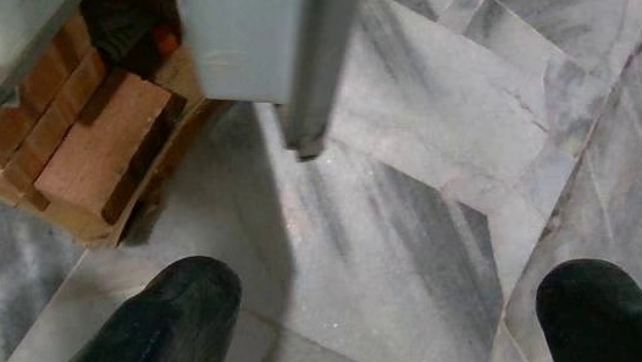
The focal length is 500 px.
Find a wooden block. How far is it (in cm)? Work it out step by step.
Location: (92, 175)
Opposite edges: (72, 207), (147, 82)
Span in pixels = sqrt((147 - 72)^2 + (207 - 82)^2) = 146 px
Real span ≈ 20.3 cm
Distance = focal length * real span / span in pixels = 500 * 20.3 / 146 = 69.5 cm
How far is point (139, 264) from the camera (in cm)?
70.0
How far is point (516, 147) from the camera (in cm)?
89.4
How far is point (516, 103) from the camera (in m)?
0.919
